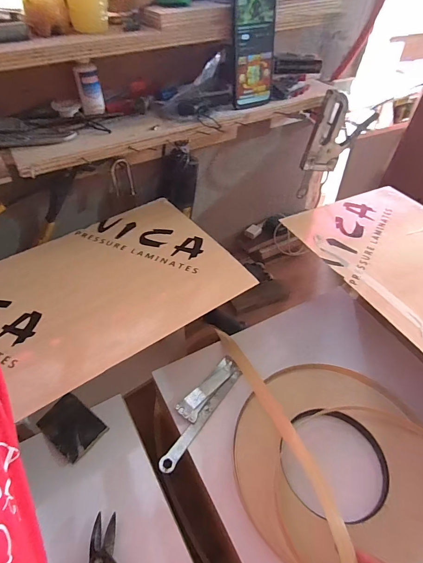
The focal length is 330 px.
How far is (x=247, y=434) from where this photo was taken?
0.494 meters

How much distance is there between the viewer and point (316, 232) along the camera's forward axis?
61.9 cm

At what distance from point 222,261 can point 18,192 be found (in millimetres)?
379

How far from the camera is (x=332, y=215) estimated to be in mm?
664

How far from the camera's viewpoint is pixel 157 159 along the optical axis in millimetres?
713

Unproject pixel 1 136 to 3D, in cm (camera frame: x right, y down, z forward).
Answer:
(-31.6, -21.5, 48.5)

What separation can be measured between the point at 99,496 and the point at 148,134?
550 mm

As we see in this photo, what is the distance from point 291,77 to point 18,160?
51.8 centimetres

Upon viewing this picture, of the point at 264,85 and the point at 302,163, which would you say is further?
the point at 302,163

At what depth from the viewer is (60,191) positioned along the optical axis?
0.628 meters

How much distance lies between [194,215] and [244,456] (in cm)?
62.5

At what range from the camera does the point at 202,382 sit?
56.4 cm

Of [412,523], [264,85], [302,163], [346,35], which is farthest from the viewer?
[346,35]

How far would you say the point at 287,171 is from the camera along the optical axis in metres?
1.134

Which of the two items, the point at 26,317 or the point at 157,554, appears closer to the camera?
the point at 157,554

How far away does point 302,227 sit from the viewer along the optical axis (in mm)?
628

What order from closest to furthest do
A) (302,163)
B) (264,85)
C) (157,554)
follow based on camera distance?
(157,554), (264,85), (302,163)

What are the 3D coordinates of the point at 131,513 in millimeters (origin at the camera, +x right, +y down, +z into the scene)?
(-112, 323, 428)

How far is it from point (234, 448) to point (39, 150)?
20.85 inches

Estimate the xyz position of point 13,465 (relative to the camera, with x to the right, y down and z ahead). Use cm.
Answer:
(-12.4, 11.6, 19.2)

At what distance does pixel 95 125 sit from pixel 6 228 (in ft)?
0.946

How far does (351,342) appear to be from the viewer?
63.7 cm
